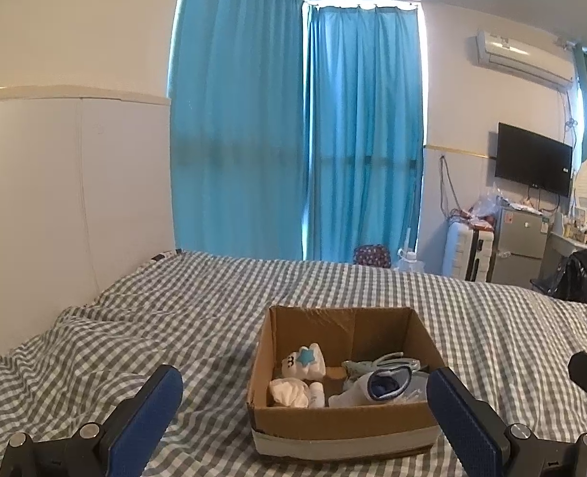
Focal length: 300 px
Point (206, 448) and point (277, 283): how much farther off is the second one?
a) 1.80 meters
b) 0.86 meters
c) 0.41 meters
d) 0.19 meters
c) 0.41 meters
Estimate depth: point (475, 246).
a) 1.59 meters
b) 0.84 meters
c) 0.44 meters
a) 1.59 meters
Does the camera see point (524, 185) at a greater distance than point (152, 234)?
a) Yes
b) No
a) Yes
What's the range from the camera to point (352, 254)?
a) 1.41 meters
b) 0.83 meters
c) 2.39 meters
c) 2.39 meters
What's the camera's distance to point (335, 54)?
a) 7.07 meters
b) 1.11 meters
c) 3.81 meters
d) 2.05 meters
d) 2.05 meters
How long would a straight line from point (352, 254) to point (206, 448) be?
a) 4.72 meters
b) 2.21 meters
c) 1.04 meters
d) 0.49 meters
b) 2.21 meters
